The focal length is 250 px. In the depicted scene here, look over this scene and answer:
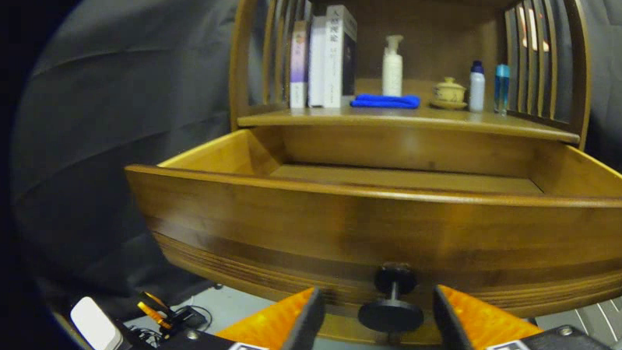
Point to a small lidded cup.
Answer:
(448, 92)

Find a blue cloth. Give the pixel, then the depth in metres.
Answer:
[385,102], 0.483 metres

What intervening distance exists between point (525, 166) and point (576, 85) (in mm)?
204

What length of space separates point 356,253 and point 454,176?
1.033 ft

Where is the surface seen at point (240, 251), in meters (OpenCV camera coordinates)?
(-0.059, 0.067, 0.189)

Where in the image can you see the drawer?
(409, 236)

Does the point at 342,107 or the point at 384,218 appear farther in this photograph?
the point at 342,107

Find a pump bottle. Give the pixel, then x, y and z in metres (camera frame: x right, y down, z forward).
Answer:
(391, 67), at (0.161, -0.272, 0.489)

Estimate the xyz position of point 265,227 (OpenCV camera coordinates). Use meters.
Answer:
(-0.032, 0.039, 0.167)

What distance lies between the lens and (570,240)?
89 mm

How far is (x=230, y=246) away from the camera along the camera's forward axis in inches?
7.55

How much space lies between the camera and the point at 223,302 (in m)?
0.90

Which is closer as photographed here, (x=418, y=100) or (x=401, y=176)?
(x=401, y=176)

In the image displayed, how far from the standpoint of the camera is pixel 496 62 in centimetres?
47.7

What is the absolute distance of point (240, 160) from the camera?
14.36 inches

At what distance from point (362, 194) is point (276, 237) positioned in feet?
0.24

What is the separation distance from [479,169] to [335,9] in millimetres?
465

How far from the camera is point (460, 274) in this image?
0.413 feet

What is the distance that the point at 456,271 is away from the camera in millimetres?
126

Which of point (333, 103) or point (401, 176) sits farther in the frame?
point (333, 103)

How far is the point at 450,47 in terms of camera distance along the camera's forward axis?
0.51 metres
